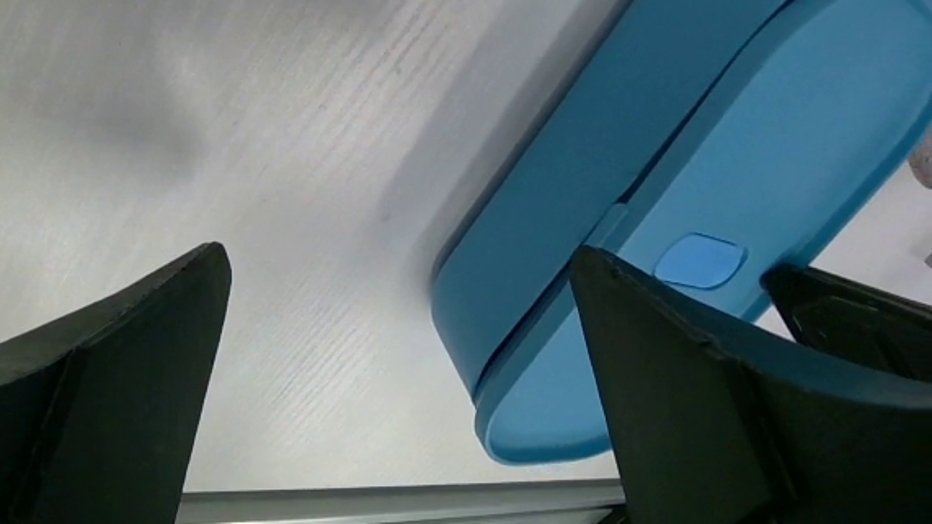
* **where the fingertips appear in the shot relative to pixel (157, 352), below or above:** above
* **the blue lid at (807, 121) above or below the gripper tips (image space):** above
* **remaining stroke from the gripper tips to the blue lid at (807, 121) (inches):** 2
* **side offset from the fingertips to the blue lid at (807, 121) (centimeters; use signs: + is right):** +11
